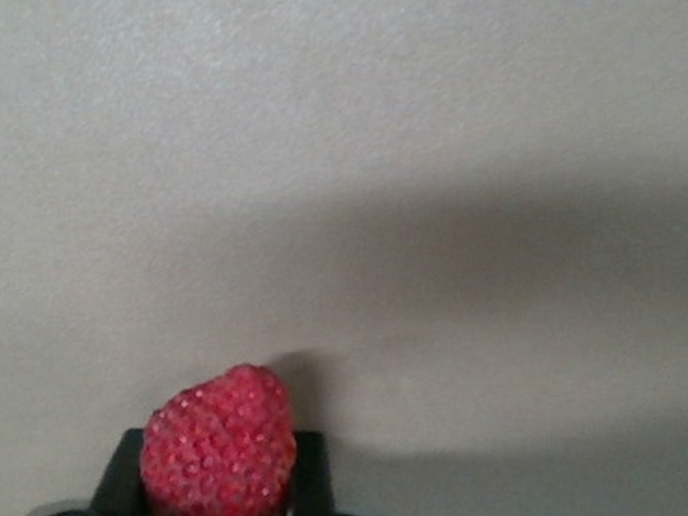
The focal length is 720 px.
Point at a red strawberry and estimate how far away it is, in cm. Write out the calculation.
Position in the image: (219, 479)
Opposite edges: (142, 484), (296, 445)
Span in the image = sqrt((296 - 142)^2 + (484 - 445)^2) = 159 px
Physical span: about 2.9 cm
Depth = focal length * physical span / span in the image = 720 * 2.9 / 159 = 13.1 cm
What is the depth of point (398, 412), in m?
0.15
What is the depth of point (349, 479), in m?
0.15
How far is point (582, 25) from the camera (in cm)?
13.4
